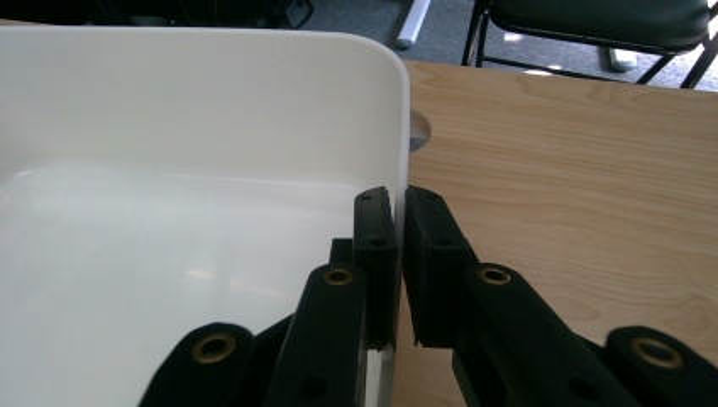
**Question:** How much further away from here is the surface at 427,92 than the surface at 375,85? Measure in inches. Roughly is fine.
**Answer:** Roughly 4 in

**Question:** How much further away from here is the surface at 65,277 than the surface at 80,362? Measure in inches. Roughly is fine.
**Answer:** Roughly 1 in

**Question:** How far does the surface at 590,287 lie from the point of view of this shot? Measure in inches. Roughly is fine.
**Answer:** Roughly 7 in

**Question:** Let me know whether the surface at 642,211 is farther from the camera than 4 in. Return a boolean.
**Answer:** True

